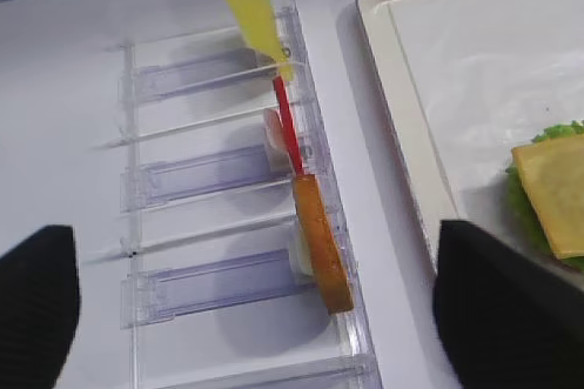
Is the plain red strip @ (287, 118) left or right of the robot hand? right
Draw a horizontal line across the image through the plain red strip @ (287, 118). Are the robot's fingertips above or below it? below
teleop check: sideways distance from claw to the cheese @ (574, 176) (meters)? right by 0.221 metres
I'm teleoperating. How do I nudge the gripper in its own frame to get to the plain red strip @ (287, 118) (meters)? right by 0.029 metres; down by 0.084 metres; forward by 0.316 metres
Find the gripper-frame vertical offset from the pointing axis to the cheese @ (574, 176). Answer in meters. down by 0.105 metres
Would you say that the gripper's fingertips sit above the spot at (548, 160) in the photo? no
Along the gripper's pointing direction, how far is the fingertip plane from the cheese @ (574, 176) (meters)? 0.253 metres
